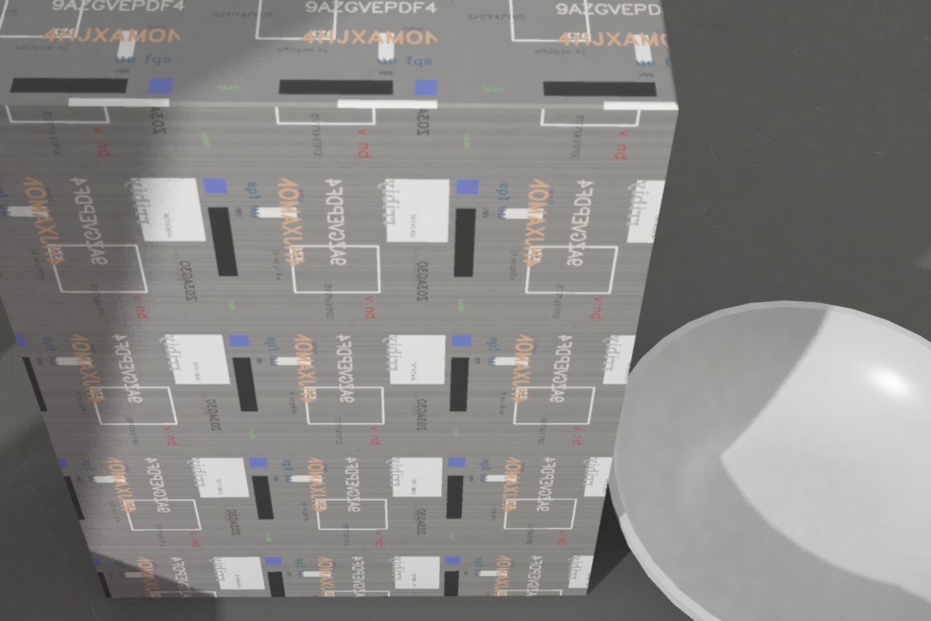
What is the distance between the camera and the point at <188, 26>, in mm? -> 331
Give me the range from the camera to the point at <641, 329>. I need it in mm. -> 568
Tell me the distance between the point at <539, 433> and the point at <542, 6>. I need it in mm. -> 132
Find the depth of the point at <539, 433>. I need it in mm. -> 417
Say which is more distant from the camera: the point at <674, 182> or the point at <542, 6>. -> point at <674, 182>
Distance of the point at <926, 467> from the lens, in mm? -> 519
What's the distance to the point at <289, 412> from the camera position, in mm? -> 406
The point at <674, 182> and the point at <641, 329>: distance, in mm? -> 83
